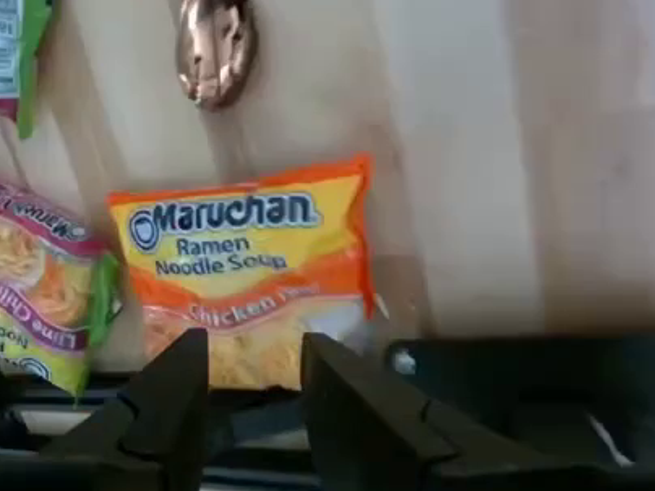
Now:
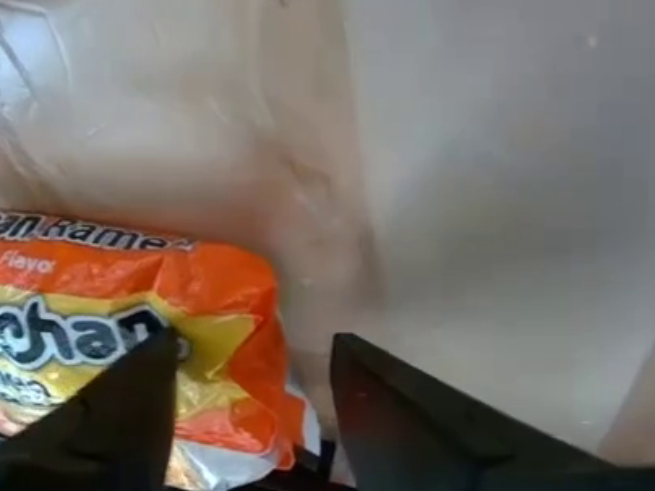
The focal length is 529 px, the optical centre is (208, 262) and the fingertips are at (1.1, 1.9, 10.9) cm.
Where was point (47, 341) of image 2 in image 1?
[254, 211]
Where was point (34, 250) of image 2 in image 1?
[247, 182]
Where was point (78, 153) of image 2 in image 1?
[272, 138]
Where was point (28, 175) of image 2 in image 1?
[242, 157]
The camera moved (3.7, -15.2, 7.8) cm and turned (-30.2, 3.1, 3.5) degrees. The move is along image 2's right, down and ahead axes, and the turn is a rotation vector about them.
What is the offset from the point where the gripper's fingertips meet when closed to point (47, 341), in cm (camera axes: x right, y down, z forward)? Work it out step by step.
Match in image 1: (254, 211)
Lens distortion: small
Corrected for the turn = (254, 211) rotated by (30.2, -3.1, -3.5) degrees = (218, -120)
Shift in y = -120 − 341 = -461 px
Pixels from centre = -120 − 262 = -382 px
Depth = (focal length × move down − pixels from centre × move ahead) / shift = (529 × (-15.2) − (-382) × 7.8) / (-461) = (-8040.8 − (-2979.6)) / (-461) = -5061.2 / (-461) = 11.0 cm
Right of the camera = (x − centre x) × depth / focal length = (47 − 208) × 11.0 / 529 = -3.3 cm
Down from the camera = (y − centre y) × depth / focal length = (341 − 262) × 11.0 / 529 = 1.6 cm
From the fingertips = (right, down, depth) − fingertips = (-3.3, 1.6, 11.0) − (1.1, 1.9, 10.9) = (-4.4, -0.3, 0.1) cm
Between the fingers? maybe
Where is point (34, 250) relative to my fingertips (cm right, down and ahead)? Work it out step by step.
Match in image 1: (247, 182)
Lens distortion: small
Corrected for the turn = (247, 182) rotated by (30.2, -3.1, -3.5) degrees = (208, -165)
Shift in y = -165 − 250 = -415 px
Pixels from centre = -165 − 262 = -427 px
Depth = (focal length × move down − pixels from centre × move ahead) / shift = (529 × (-15.2) − (-427) × 7.8) / (-415) = (-8040.8 − (-3330.6)) / (-415) = -4710.2 / (-415) = 11.3 cm
Right of the camera = (x − centre x) × depth / focal length = (34 − 208) × 11.3 / 529 = -3.7 cm
Down from the camera = (y − centre y) × depth / focal length = (250 − 262) × 11.3 / 529 = -0.3 cm
From the fingertips = (right, down, depth) − fingertips = (-3.7, -0.3, 11.3) − (1.1, 1.9, 10.9) = (-4.8, -2.2, 0.4) cm
Between the fingers? no
